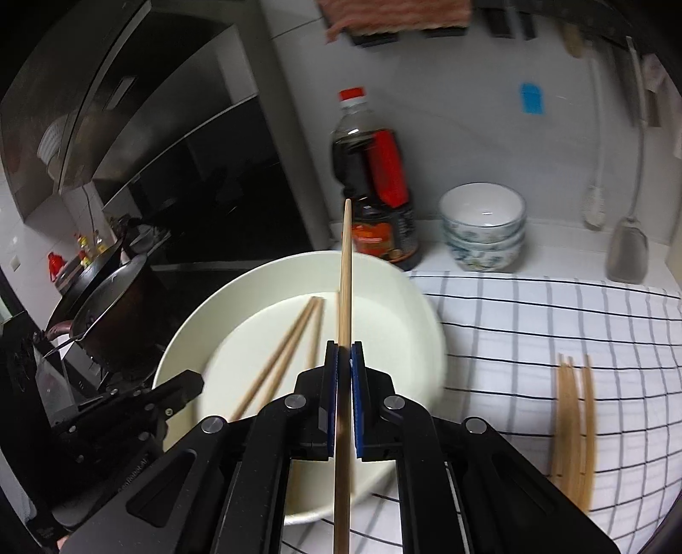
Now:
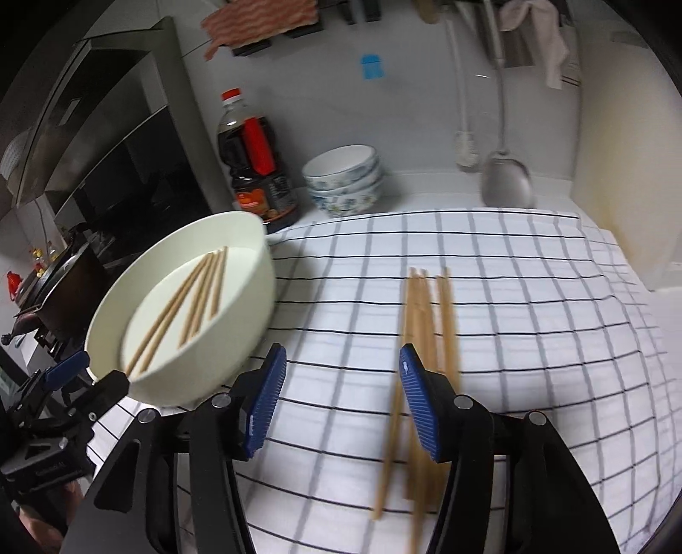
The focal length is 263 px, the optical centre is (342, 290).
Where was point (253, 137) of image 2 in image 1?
[385, 157]
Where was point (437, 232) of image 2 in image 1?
[578, 310]
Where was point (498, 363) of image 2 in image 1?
[619, 462]
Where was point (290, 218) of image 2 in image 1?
[413, 259]
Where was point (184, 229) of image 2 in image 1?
[286, 261]
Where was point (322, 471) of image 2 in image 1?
out of view
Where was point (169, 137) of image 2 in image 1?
[258, 136]
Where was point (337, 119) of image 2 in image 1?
[474, 148]
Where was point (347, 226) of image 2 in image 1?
[491, 288]
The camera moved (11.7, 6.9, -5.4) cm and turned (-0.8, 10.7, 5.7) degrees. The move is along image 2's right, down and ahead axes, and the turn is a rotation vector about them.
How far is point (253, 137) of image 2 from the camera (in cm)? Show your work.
Same point in image 1: (385, 157)
Lens distortion: too large to triangulate
Depth by eye: about 32.5 cm
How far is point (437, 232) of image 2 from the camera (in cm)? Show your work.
Same point in image 1: (578, 310)
Lens distortion: too large to triangulate
Depth by eye: about 32.3 cm
